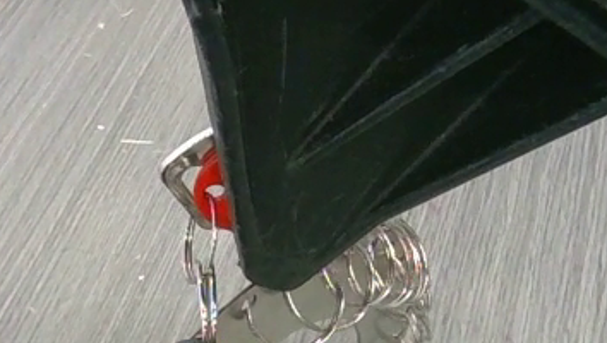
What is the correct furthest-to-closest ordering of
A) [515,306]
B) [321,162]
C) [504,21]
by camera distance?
[515,306] → [321,162] → [504,21]

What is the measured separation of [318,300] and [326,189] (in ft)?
0.142

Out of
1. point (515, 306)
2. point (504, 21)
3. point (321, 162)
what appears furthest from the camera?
point (515, 306)

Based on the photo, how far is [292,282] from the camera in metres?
0.147

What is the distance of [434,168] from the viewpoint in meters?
0.130

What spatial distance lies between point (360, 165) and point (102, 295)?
22.2 cm

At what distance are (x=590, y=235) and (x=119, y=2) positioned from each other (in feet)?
0.989

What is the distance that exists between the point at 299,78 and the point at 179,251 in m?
0.233

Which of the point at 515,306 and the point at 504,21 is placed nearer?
the point at 504,21

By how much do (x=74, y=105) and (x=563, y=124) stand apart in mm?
332

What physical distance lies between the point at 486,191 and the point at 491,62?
0.767ft

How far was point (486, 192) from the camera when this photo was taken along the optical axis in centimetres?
34.1

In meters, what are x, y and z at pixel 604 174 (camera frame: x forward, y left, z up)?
(0.343, -0.131, -0.003)

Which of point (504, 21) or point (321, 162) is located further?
point (321, 162)

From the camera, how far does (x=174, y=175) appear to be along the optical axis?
13.6 cm

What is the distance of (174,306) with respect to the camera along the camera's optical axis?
31.3cm

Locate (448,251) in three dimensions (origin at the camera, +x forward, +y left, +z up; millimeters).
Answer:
(322, -61, -35)

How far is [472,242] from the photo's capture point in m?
0.324

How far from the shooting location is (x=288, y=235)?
13.6cm

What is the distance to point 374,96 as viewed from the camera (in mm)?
115

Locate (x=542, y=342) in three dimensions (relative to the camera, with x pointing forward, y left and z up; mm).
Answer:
(290, -91, -66)

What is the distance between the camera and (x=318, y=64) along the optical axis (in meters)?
0.111

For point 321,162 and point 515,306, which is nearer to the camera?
point 321,162
